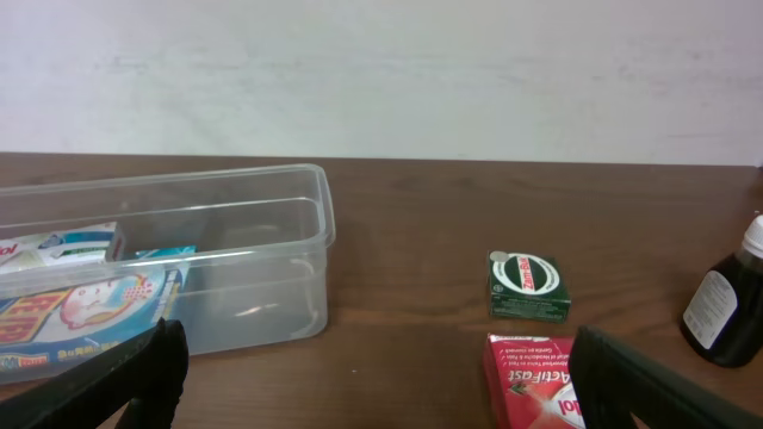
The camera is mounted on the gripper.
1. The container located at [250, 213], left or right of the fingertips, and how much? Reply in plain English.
Taken left-right from the claw, the container located at [250, 213] is located 10.4 cm to the left.
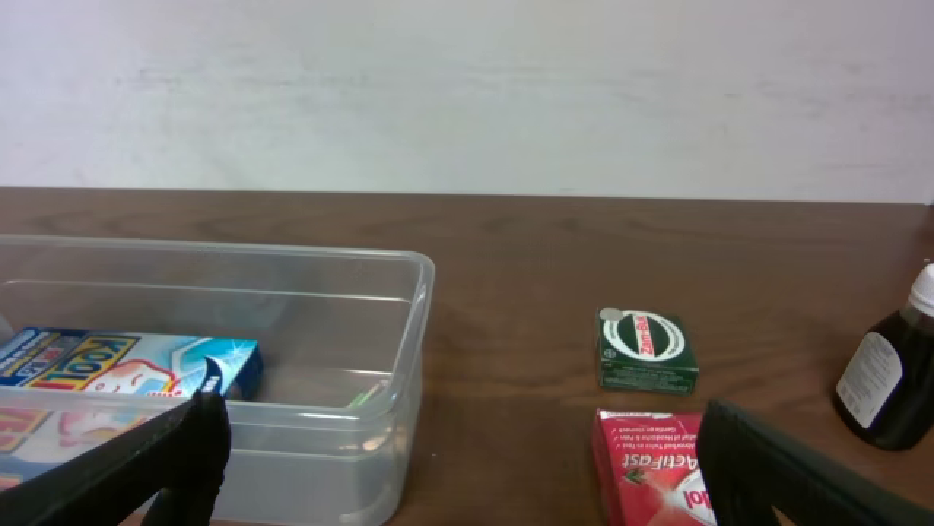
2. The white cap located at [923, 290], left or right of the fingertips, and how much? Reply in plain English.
Taken left-right from the claw, the white cap located at [923, 290] is located 24.7 cm to the right.
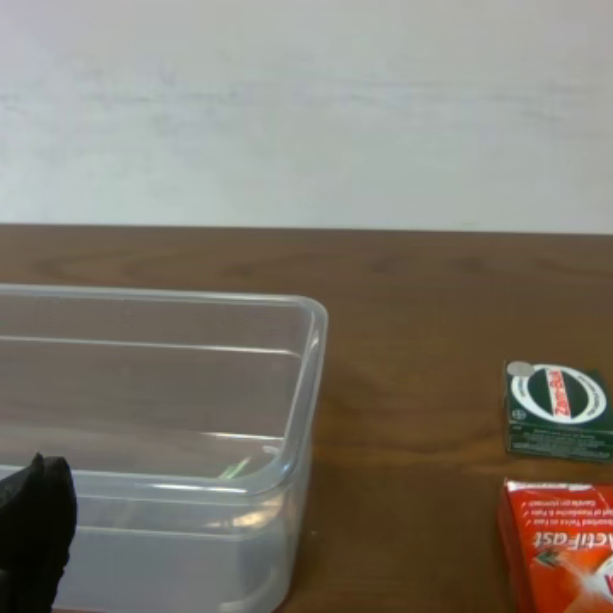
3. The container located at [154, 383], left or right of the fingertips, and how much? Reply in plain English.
Taken left-right from the claw, the container located at [154, 383] is located 11.5 cm to the left.
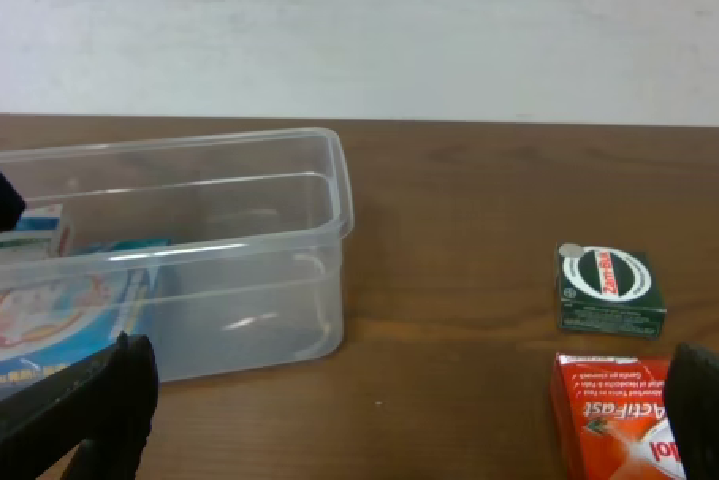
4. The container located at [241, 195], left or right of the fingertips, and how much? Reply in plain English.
Taken left-right from the claw, the container located at [241, 195] is located 10.9 cm to the left.
